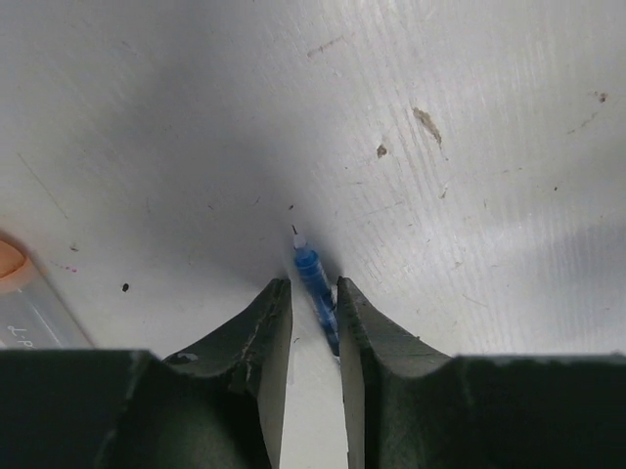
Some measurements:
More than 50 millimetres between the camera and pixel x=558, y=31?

yes

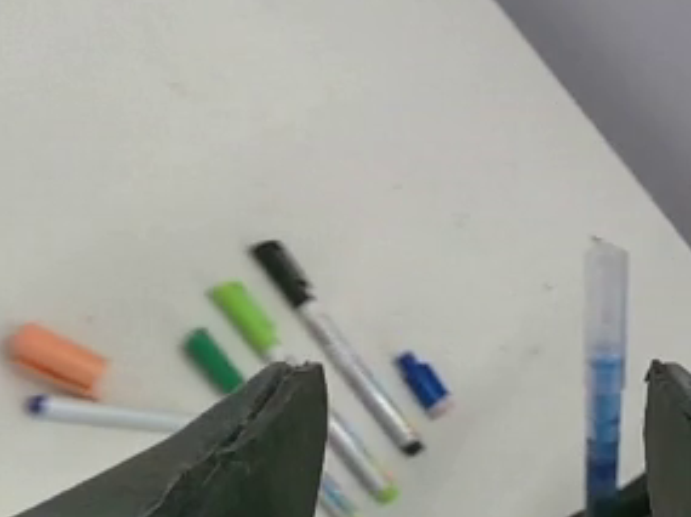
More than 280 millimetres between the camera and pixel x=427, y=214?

yes

